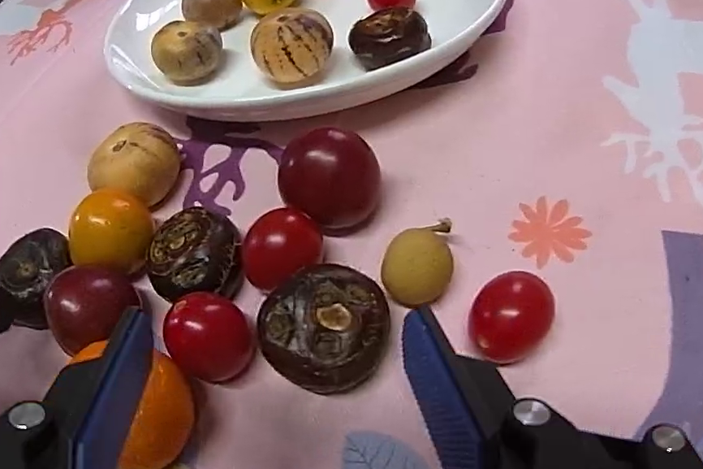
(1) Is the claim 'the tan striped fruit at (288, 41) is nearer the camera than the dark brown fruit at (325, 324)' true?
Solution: No.
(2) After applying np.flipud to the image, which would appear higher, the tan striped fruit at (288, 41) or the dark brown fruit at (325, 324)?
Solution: The dark brown fruit.
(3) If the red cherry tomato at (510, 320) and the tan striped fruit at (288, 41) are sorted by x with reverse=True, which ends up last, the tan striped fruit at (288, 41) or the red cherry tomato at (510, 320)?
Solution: The tan striped fruit.
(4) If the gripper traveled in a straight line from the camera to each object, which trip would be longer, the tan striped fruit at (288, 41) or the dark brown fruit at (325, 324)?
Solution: The tan striped fruit.
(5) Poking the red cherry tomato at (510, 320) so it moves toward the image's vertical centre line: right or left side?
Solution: Right.
